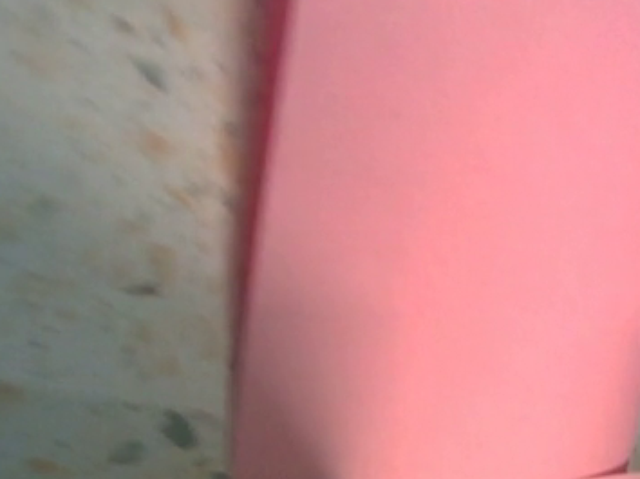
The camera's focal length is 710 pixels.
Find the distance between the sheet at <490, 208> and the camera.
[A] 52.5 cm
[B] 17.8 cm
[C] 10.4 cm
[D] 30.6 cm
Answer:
C
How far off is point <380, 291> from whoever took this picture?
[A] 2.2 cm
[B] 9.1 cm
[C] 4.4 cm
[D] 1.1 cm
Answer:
B
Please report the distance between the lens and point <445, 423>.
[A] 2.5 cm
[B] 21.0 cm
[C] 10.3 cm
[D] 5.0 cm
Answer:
C
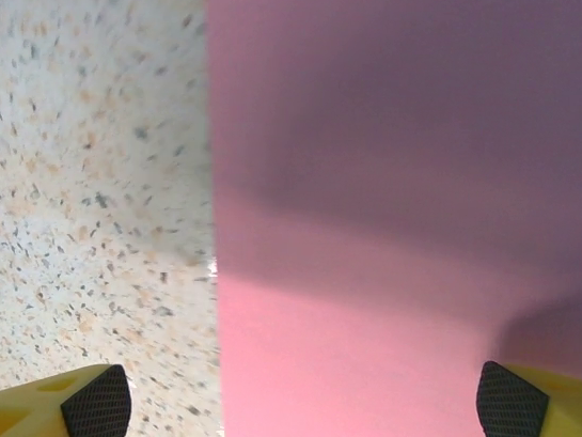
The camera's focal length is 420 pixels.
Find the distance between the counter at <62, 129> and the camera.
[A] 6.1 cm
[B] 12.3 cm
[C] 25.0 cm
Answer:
B
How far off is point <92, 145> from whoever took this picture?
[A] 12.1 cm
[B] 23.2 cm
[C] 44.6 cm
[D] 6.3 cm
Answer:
A
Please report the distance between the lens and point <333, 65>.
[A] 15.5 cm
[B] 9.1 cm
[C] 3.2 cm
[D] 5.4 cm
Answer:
B
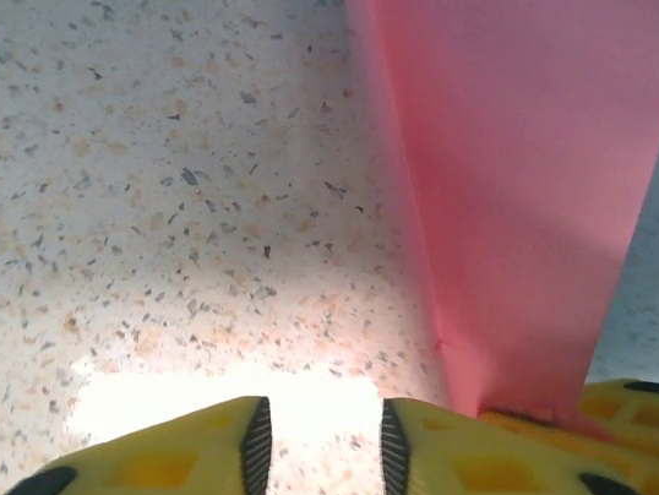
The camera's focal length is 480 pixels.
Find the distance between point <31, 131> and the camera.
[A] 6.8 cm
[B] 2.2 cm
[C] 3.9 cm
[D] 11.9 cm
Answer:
D
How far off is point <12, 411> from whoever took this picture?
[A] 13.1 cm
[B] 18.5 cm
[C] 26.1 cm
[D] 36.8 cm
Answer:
A
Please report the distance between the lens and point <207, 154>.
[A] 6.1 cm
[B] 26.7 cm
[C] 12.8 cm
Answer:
C
